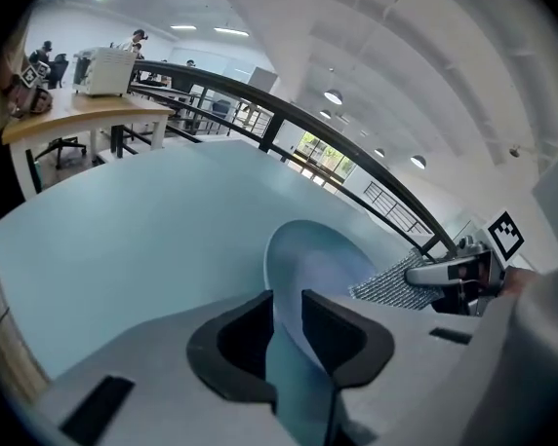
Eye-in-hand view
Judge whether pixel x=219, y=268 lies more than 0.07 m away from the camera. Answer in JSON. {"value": true}
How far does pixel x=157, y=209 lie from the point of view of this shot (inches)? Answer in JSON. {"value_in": 6.6}
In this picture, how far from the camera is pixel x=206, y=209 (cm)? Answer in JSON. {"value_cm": 21.5}
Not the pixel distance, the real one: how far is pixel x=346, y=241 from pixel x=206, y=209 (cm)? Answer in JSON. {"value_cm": 27.2}
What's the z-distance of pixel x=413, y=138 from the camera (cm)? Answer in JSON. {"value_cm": 367.9}
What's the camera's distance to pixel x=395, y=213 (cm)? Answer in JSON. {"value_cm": 495.2}
